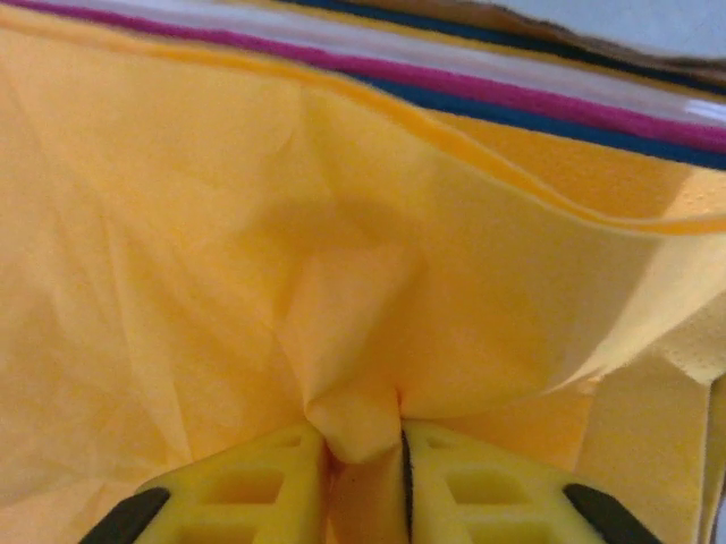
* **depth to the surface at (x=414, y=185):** 7.4 cm
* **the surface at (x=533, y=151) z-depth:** 7.6 cm
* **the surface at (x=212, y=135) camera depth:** 7.7 cm
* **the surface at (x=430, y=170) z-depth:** 7.3 cm
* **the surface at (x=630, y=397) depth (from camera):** 8.8 cm
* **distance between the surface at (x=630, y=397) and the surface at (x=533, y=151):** 5.3 cm
